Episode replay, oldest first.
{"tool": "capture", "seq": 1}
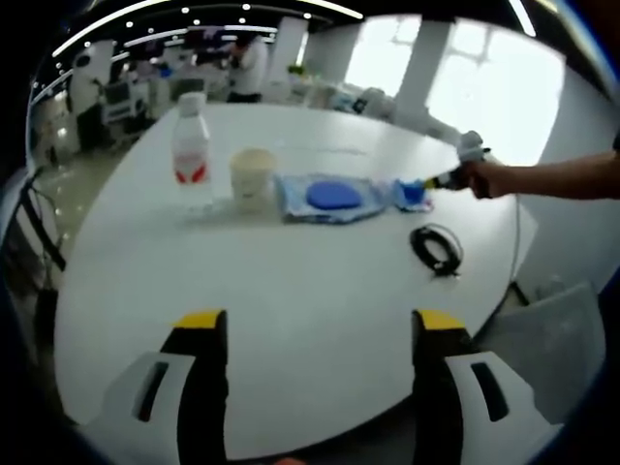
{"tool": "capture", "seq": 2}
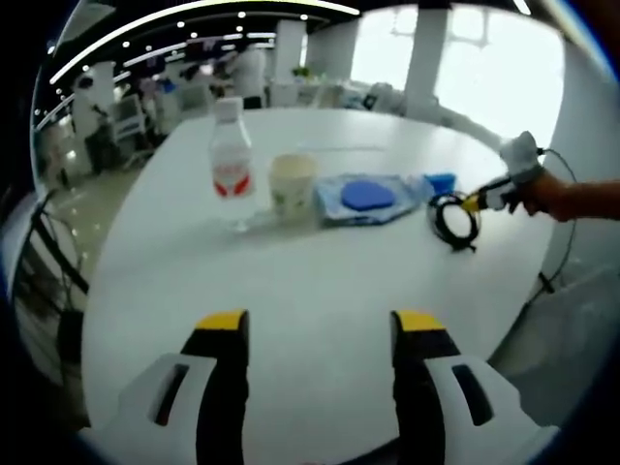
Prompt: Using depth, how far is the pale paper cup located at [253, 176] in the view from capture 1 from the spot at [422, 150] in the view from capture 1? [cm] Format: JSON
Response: {"result_cm": 100.0}

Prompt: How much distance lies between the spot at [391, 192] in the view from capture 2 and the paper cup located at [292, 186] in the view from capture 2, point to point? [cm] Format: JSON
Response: {"result_cm": 20.8}

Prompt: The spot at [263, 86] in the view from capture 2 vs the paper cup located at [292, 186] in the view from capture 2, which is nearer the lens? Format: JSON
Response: {"result": "paper cup located at [292, 186] in the view from capture 2"}

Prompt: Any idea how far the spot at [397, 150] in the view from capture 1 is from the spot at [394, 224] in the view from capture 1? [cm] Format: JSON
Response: {"result_cm": 53.6}

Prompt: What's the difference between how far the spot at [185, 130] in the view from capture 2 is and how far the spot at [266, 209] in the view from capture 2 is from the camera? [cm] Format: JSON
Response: {"result_cm": 31.4}

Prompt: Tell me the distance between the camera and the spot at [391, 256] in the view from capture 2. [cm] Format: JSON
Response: {"result_cm": 26.8}

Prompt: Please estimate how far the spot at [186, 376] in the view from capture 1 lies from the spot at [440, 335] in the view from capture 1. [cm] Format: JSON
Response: {"result_cm": 11.0}

